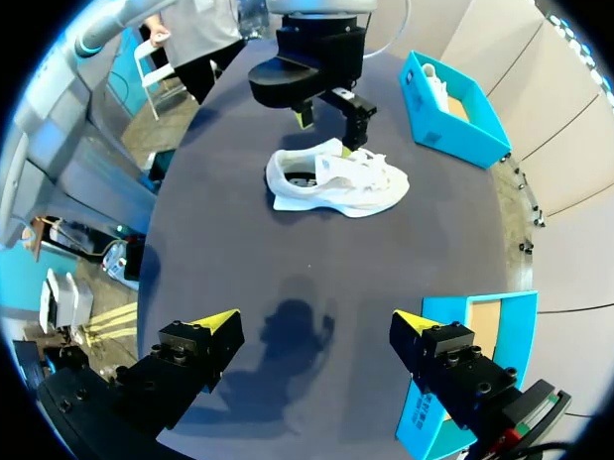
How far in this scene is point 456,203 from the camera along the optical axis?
441 millimetres

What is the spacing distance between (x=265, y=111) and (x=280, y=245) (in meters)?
0.373

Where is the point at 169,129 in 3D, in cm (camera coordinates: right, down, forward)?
(-125.8, -92.0, 143.2)

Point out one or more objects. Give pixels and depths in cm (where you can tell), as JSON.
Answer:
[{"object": "empty box", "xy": [517, 336]}, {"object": "shoe", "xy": [338, 176], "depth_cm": 31.8}]

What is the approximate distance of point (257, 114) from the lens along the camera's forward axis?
0.496 m

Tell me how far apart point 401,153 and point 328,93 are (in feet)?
1.202

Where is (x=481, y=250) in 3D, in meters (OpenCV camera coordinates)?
(0.460, 0.049, 0.408)

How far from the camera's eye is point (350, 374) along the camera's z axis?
0.335 m

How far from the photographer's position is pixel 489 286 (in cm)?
38.3

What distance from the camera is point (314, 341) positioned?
35.4 cm

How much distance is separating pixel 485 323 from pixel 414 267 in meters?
0.297

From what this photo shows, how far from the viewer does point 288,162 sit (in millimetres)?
367

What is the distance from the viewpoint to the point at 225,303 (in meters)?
0.368

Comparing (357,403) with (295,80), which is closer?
(295,80)

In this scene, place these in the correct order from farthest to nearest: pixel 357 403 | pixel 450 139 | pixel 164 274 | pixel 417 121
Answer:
pixel 417 121 > pixel 450 139 > pixel 164 274 > pixel 357 403

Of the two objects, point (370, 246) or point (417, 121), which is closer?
point (370, 246)

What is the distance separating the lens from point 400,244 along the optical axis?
0.409m

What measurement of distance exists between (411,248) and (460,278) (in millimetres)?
161
